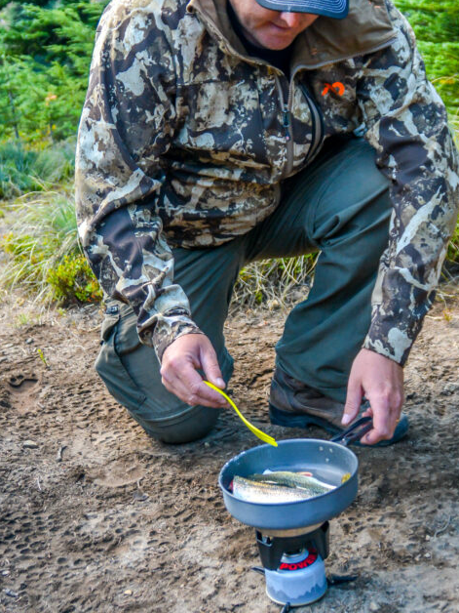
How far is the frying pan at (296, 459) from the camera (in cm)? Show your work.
Endpoints: (219, 484), (357, 484)
Real size ≈ 32.2 cm
Size in pixels = 357 − 219 = 138 px
Focal length ≈ 800 px
Distance = focal length × real size / size in pixels = 800 × 32.2 / 138 = 186.7 cm
